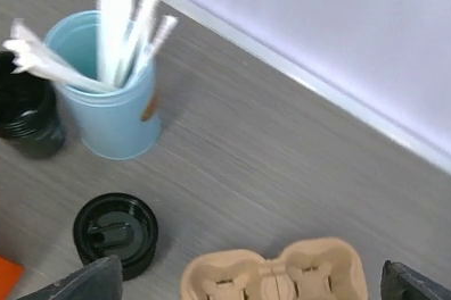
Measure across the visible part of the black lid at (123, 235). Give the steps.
Real span ≈ 8.9 cm
Opposite edges: (77, 217), (154, 247)
Span in pixels = √((154 − 77)² + (247 − 217)²) = 83 px
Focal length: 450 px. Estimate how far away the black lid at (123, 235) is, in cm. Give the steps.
Distance = focal length × real span ÷ span in pixels = 450 × 8.9 ÷ 83 = 48.3 cm
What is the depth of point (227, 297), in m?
0.537
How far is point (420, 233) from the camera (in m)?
0.628
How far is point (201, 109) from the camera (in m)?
0.629
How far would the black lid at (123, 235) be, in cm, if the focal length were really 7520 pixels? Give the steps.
Distance = focal length × real span ÷ span in pixels = 7520 × 8.9 ÷ 83 = 806.4 cm
